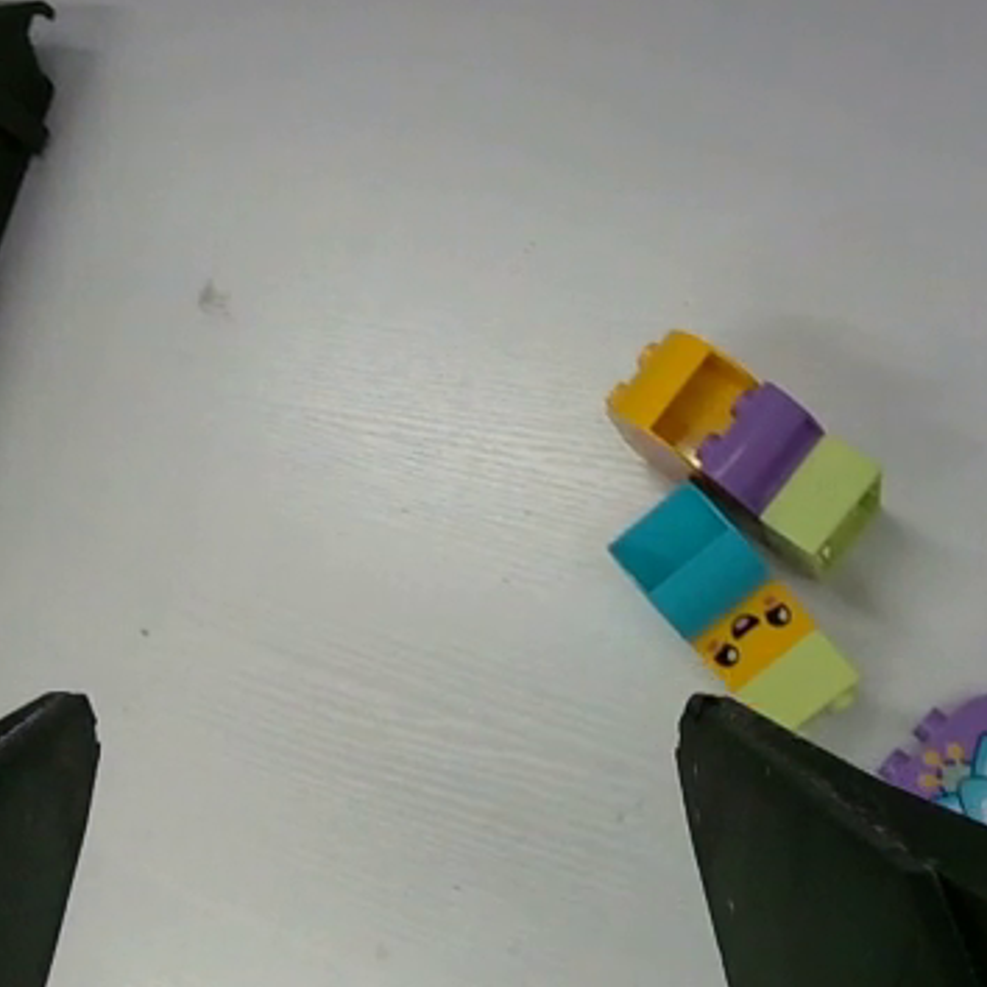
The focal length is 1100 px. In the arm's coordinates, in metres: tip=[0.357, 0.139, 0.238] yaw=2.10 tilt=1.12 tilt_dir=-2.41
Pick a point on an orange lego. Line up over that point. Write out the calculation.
Orange lego: at (684, 388)
Where the gripper would land: (668, 776)
Offset right in the image ≈ 0.020 m
Offset up in the image ≈ 0.110 m
Image right, in the arm's axes = (cos(yaw), sin(yaw)) = (cos(2.10), sin(2.10)) = (-0.505, 0.863)
Image up, in the arm's axes = (-sin(yaw), cos(yaw)) = (-0.863, -0.505)
Move = offset right × image right + offset up × image up = 0.020 × (-0.505, 0.863) + 0.110 × (-0.863, -0.505) = (-0.105, -0.038) m
New position = tip + move = (0.357, 0.139) + (-0.105, -0.038) = (0.252, 0.101) m
Distance to move = √((-0.105)² + (-0.038)²) = 0.112 m
Lined up already (within 0.02 m)? 0.112 ≥ 0.02, so no
